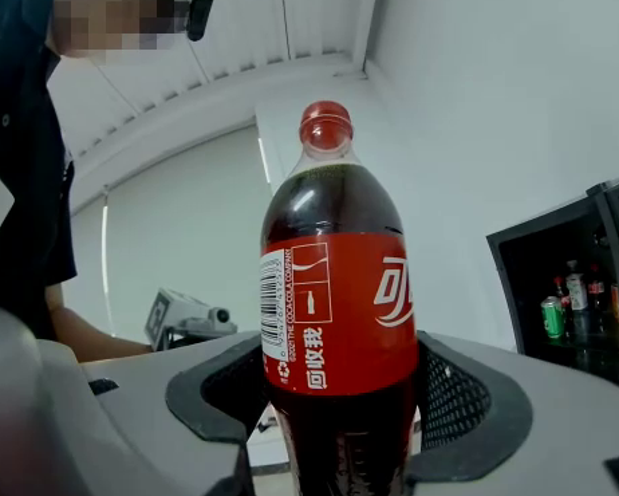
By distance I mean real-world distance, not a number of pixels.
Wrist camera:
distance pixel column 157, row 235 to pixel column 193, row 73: 4.3 ft
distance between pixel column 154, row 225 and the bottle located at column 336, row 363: 6.2 ft
